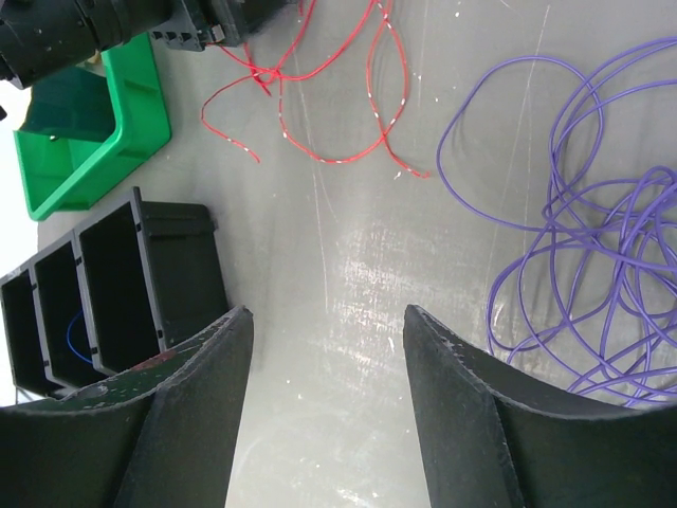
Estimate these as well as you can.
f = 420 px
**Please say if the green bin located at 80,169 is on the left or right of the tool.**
left

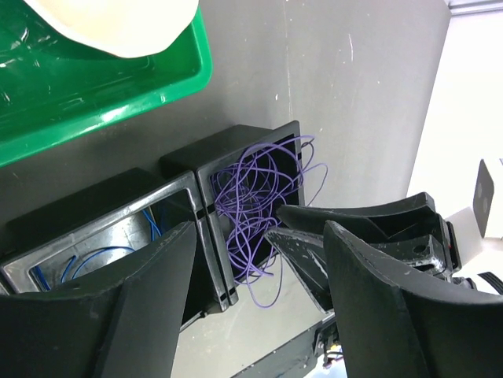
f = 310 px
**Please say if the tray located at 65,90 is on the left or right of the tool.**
left

